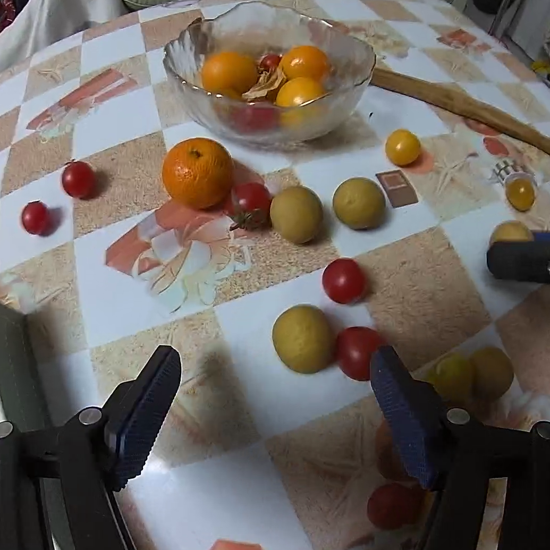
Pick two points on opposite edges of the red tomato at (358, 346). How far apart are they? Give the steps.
Physical span ≈ 2.1 cm
Edge pixels: (345, 373), (368, 327)
Apparent span = sqrt((368 - 345)^2 + (373 - 327)^2) = 51 px
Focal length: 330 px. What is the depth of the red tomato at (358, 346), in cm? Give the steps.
Depth = focal length * physical span / apparent span = 330 * 2.1 / 51 = 13.6 cm
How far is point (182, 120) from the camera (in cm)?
19.9
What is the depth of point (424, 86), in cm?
21.8
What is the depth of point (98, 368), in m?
0.13
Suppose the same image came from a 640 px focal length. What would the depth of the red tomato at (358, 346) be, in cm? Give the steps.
Depth = focal length * physical span / apparent span = 640 * 2.1 / 51 = 26.4 cm
